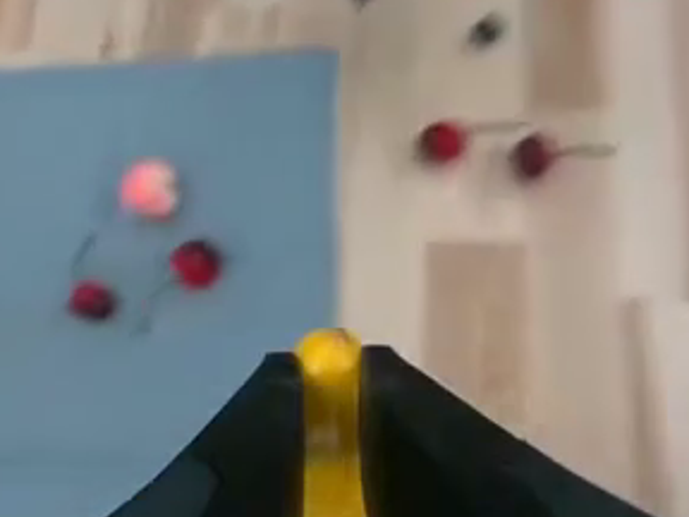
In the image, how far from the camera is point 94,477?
1.186 feet

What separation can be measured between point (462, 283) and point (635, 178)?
101 millimetres

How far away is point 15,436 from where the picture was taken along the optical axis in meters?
0.370

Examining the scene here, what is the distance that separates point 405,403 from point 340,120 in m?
0.347

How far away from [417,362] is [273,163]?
0.130m

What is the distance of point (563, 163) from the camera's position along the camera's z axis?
1.330 ft

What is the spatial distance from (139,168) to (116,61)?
93 millimetres

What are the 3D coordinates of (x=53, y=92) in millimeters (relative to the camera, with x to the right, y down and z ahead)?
(-172, -98, 440)

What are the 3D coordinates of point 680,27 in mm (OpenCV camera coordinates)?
(175, -122, 429)

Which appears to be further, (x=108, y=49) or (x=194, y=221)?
(x=108, y=49)

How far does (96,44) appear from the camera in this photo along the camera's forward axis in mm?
450

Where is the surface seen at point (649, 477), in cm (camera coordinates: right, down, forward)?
(13.0, 9.5, 35.2)

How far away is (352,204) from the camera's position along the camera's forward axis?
0.405m

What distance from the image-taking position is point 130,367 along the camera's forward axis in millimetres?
379

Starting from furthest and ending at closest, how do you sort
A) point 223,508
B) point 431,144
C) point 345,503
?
point 431,144
point 345,503
point 223,508

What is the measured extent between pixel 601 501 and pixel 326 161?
35.6 centimetres

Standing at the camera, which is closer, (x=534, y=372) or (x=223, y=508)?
(x=223, y=508)

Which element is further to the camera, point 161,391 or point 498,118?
point 498,118

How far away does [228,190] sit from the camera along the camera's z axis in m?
0.411

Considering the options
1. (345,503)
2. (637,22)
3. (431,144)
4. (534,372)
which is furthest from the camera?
(637,22)

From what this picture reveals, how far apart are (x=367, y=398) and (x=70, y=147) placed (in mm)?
376

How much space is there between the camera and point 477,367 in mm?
372

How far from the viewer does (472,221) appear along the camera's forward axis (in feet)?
1.305
